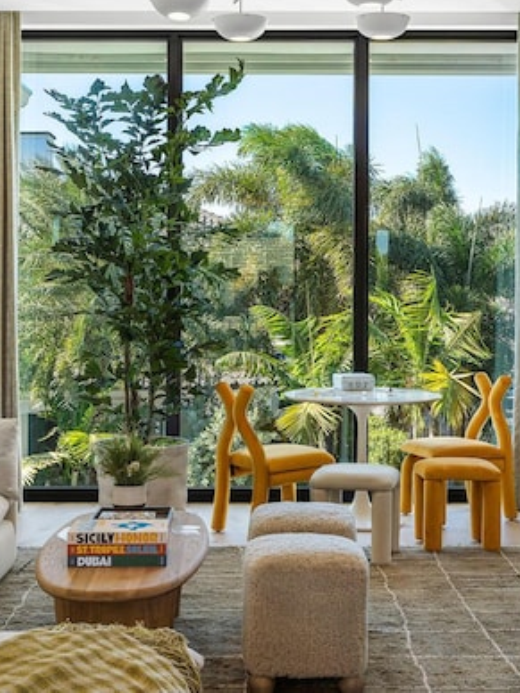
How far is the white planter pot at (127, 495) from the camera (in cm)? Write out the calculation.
Edges: (111, 496), (147, 495)
Physical span ≈ 13.4 cm
Span in the image = √((147 - 111)² + (496 - 495)²) = 36 px
Focal length ≈ 1030 px
Depth = focal length · physical span / span in the image = 1030 · 13.4 / 36 = 383.4 cm
